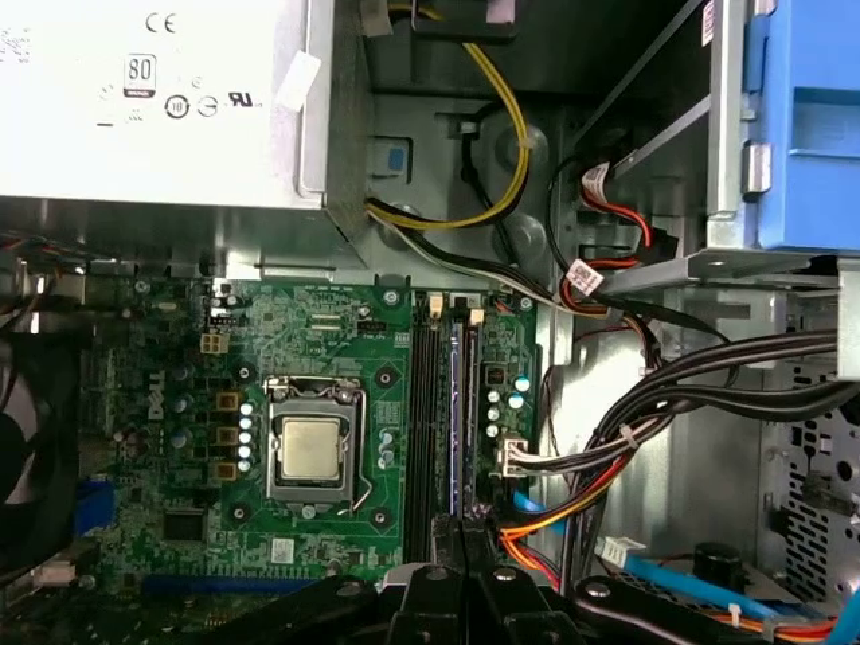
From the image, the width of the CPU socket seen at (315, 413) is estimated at 48 millimeters.
